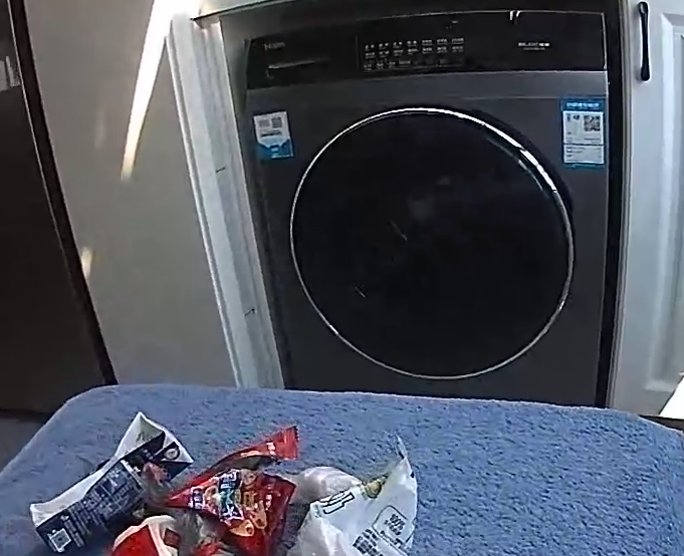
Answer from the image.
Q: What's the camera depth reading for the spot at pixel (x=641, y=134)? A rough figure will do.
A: 892 mm.
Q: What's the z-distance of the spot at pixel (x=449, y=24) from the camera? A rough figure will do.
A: 914 mm.
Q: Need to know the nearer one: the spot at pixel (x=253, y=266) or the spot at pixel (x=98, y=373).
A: The spot at pixel (x=253, y=266).
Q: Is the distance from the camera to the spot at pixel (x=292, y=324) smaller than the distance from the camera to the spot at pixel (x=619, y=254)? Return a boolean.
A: False
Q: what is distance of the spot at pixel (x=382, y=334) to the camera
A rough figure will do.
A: 1124 mm.
